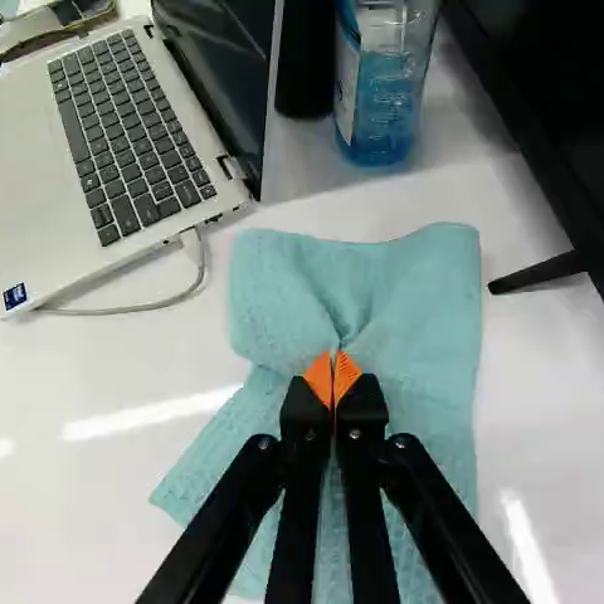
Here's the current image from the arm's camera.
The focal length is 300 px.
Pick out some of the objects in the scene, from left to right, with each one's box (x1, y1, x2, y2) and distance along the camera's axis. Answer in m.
- black round object: [274, 0, 335, 118], 0.253 m
- clear bottle with blue liquid: [333, 0, 439, 166], 0.196 m

